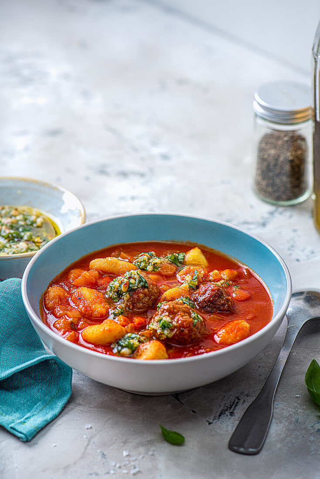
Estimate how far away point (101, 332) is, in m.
0.69
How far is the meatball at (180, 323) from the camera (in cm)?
68.3
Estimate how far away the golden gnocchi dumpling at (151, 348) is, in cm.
67.0
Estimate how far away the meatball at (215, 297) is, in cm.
71.7
